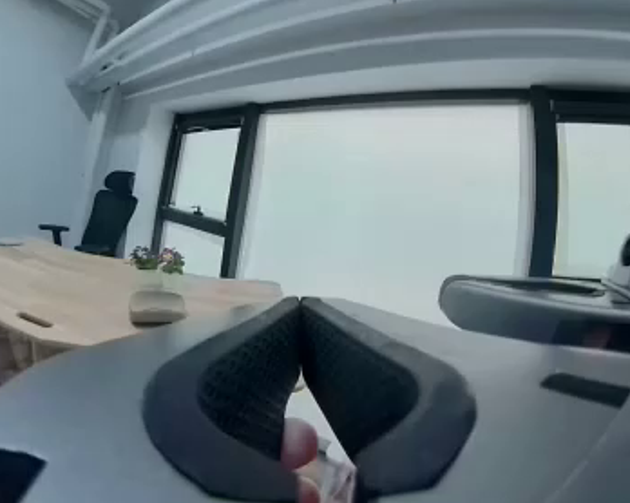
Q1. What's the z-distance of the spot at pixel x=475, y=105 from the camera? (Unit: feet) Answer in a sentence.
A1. The camera is separated from the spot at pixel x=475, y=105 by 3.7 feet.

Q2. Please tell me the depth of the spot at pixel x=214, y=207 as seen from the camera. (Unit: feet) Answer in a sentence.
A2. The depth of the spot at pixel x=214, y=207 is 6.2 feet.

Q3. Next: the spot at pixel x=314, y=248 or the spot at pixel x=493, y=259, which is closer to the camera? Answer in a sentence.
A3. Between the spot at pixel x=493, y=259 and the spot at pixel x=314, y=248, the nearer to the camera turns out to be the spot at pixel x=493, y=259.

